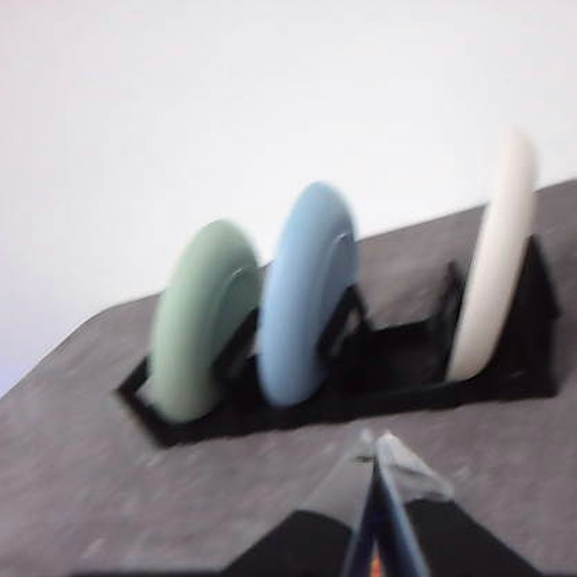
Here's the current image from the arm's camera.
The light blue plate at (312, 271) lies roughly 340 mm from the fingertips.
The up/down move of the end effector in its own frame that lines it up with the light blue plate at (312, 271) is 54 mm down.
